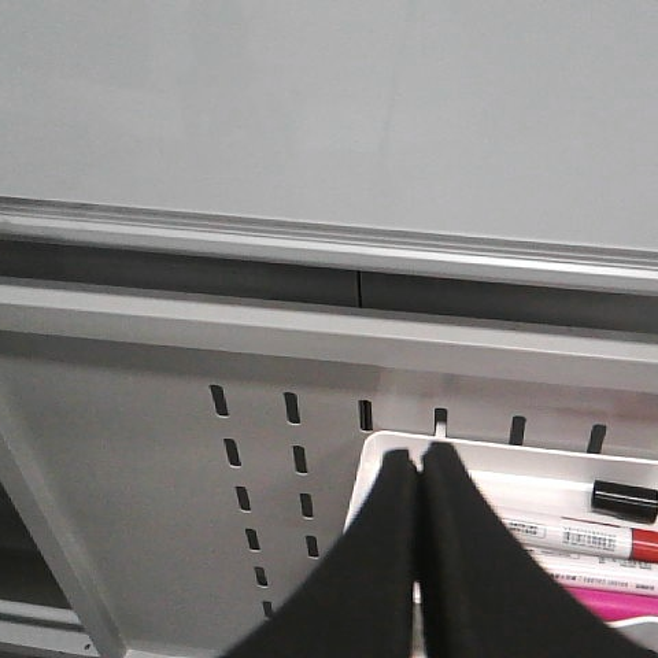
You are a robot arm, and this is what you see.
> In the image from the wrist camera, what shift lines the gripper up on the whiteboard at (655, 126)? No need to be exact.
Shift it 0.08 metres right and 0.05 metres up.
